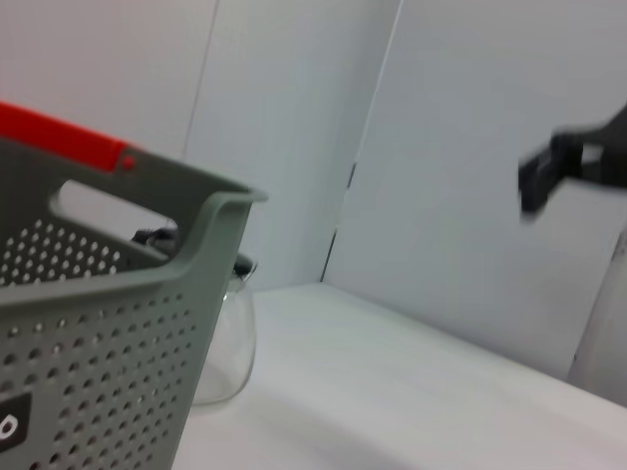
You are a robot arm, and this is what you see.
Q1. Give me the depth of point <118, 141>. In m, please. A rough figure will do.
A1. 0.41

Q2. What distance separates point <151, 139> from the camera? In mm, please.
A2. 598

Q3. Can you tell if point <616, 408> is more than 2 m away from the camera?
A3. No.

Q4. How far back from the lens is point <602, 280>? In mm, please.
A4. 854

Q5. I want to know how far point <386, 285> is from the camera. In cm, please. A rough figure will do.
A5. 98

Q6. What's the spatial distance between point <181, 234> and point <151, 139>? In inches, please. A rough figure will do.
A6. 10

